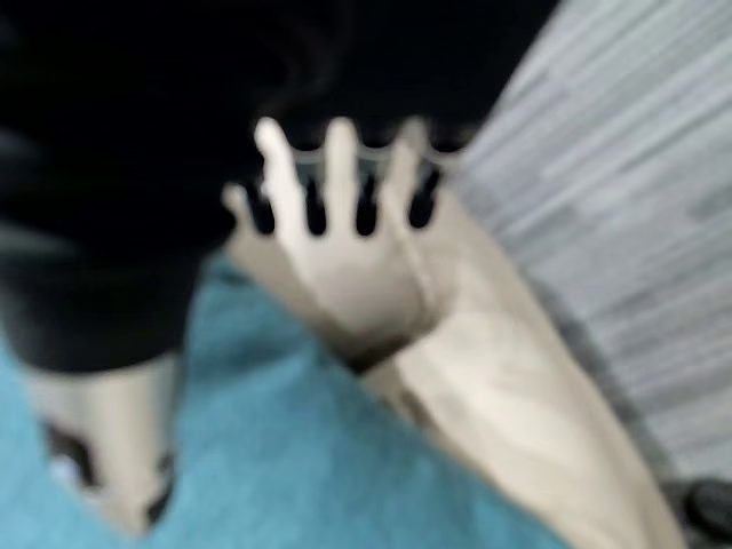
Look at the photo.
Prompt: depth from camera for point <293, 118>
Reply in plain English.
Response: I'd say 71 mm.

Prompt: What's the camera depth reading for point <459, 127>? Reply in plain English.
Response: Approximately 78 mm.

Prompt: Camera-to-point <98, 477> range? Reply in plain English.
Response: I'd estimate 69 mm.

